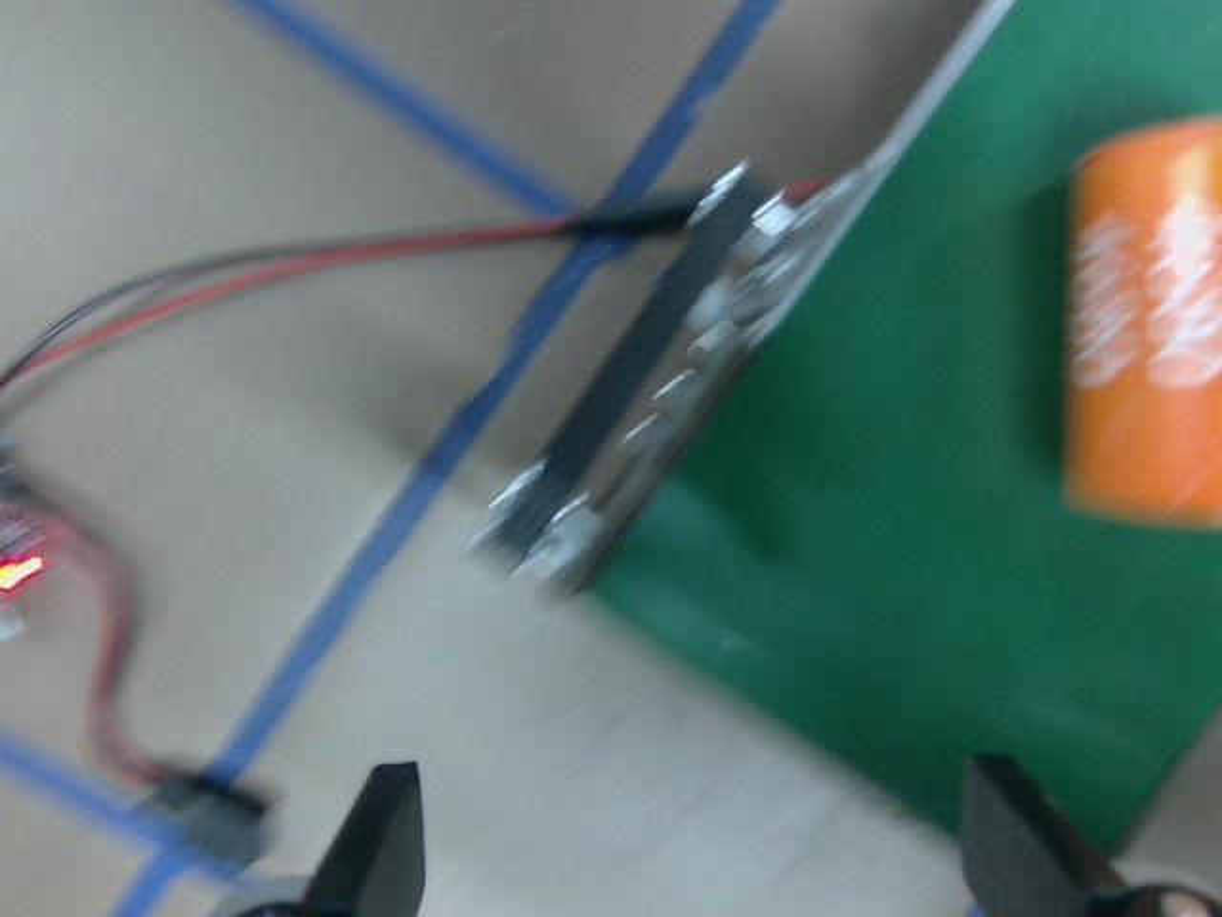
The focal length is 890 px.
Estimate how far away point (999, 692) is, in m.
0.221
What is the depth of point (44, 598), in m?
0.268
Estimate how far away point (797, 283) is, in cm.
20.8
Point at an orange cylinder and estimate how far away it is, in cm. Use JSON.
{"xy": [1142, 405], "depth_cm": 20.2}
